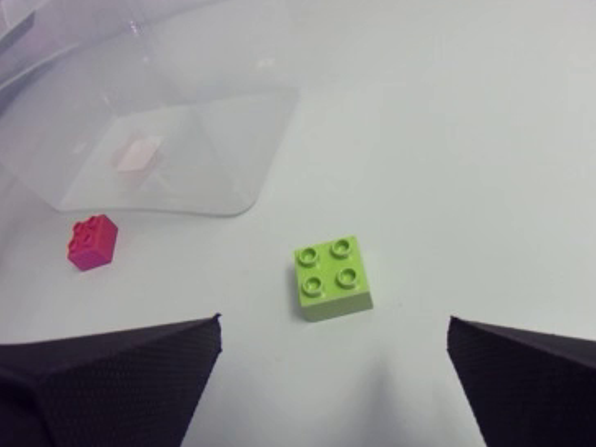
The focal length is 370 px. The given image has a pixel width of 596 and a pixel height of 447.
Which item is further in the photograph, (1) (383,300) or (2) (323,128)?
(2) (323,128)

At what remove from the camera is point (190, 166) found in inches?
8.17

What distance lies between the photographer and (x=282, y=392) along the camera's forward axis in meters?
0.16

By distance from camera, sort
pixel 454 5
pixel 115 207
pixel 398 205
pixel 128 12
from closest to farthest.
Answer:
pixel 128 12
pixel 398 205
pixel 115 207
pixel 454 5

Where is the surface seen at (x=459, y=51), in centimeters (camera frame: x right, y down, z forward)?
(14.1, -15.6, 28.6)

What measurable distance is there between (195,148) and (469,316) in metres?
0.16

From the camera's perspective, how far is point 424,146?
0.744 ft

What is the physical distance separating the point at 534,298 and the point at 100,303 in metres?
0.26

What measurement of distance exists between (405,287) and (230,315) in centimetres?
9.2

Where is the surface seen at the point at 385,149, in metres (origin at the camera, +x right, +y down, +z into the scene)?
(0.056, -0.048, 0.234)

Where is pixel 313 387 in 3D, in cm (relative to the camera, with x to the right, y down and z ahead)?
(0.6, 7.4, 15.8)

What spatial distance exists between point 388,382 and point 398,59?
0.27m

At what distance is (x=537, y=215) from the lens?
6.87 inches

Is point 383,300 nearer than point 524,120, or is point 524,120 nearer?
point 383,300

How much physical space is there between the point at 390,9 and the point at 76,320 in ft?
1.43

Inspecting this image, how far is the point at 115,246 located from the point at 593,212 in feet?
1.04

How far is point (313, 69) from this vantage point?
322mm

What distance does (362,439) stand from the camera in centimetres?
13.8

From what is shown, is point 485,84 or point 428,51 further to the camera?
point 428,51

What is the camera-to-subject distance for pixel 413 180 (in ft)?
0.70

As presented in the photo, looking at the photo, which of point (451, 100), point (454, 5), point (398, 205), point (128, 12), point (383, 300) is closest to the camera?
point (128, 12)

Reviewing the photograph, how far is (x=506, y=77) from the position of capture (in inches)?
9.85

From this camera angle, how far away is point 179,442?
86 millimetres
